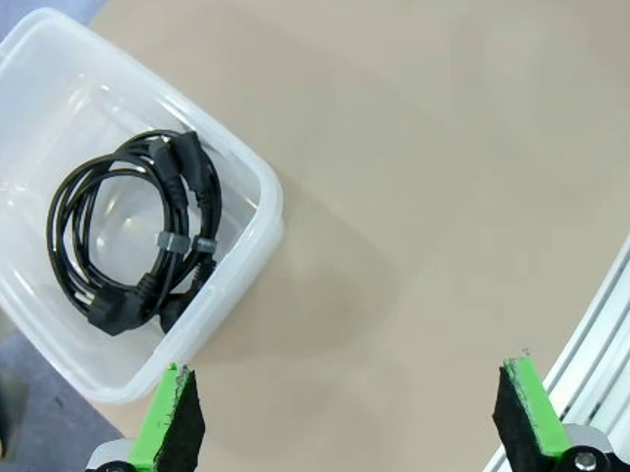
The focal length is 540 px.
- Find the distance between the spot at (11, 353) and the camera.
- 1.477 m
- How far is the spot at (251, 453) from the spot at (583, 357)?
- 0.370 m
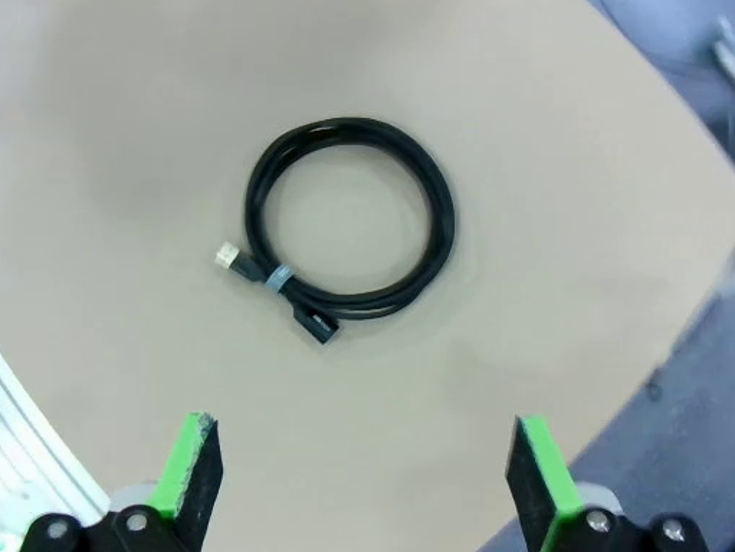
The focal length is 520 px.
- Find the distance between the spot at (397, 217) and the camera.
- 0.382 m
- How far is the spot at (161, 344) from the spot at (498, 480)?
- 0.275 m
